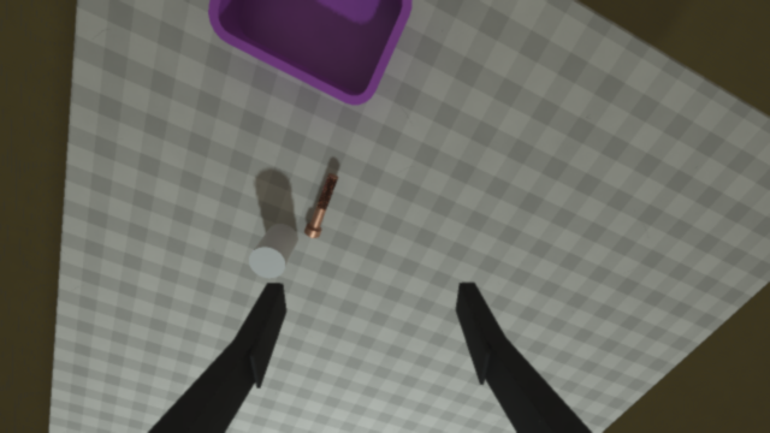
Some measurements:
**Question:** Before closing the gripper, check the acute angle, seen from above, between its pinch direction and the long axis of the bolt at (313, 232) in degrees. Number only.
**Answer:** 68

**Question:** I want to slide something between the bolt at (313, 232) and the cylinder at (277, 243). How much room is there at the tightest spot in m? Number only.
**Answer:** 0.009

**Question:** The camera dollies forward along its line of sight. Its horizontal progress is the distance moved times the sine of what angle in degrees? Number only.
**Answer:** 24

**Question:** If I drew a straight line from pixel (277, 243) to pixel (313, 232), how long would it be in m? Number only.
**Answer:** 0.028

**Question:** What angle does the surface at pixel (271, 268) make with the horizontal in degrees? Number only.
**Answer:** 0

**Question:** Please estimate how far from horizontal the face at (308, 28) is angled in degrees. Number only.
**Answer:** 0

